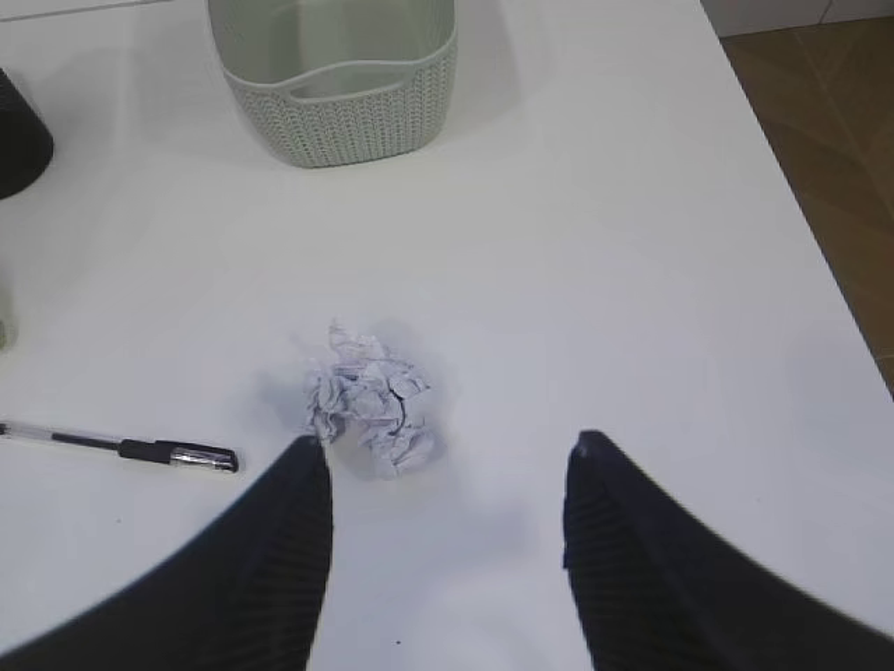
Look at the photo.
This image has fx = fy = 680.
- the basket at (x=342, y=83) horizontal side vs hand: Left.
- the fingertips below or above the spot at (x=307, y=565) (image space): Above.
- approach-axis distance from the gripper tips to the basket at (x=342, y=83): 32.8 cm.
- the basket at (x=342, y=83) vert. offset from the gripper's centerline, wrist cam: Up by 2.6 cm.
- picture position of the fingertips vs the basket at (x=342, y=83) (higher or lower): Lower.
